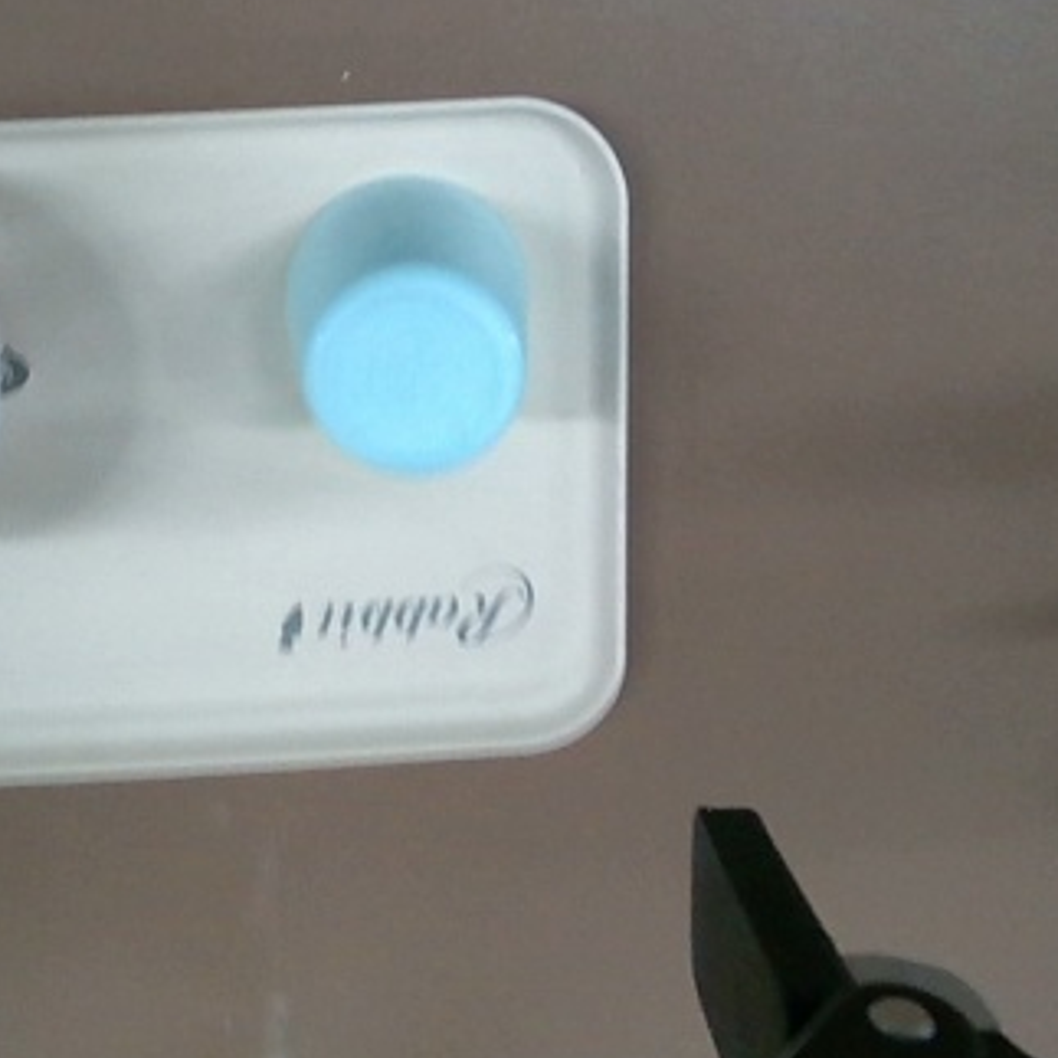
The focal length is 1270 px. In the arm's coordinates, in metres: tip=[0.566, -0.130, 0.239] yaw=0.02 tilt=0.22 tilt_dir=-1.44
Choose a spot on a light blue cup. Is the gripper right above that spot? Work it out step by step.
Light blue cup: at (404, 293)
Where the gripper would land: (344, 413)
Gap right in the picture ≈ 0.016 m
Gap up in the picture ≈ 0.030 m
Picture right, in the arm's axes = (cos(yaw), sin(yaw)) = (cos(0.02), sin(0.02)) = (1.000, 0.020)
Picture up, in the arm's axes = (-sin(yaw), cos(yaw)) = (-0.020, 1.000)
Move = gap right × picture right + gap up × picture up = 0.016 × (1.000, 0.020) + 0.030 × (-0.020, 1.000) = (0.015, 0.030) m
Target = tip + move = (0.566, -0.130) + (0.015, 0.030) = (0.581, -0.100) m
Distance to move = √(0.015² + 0.030²) = 0.034 m
Lined up (within 0.02 m)? 0.034 ≥ 0.02, so no
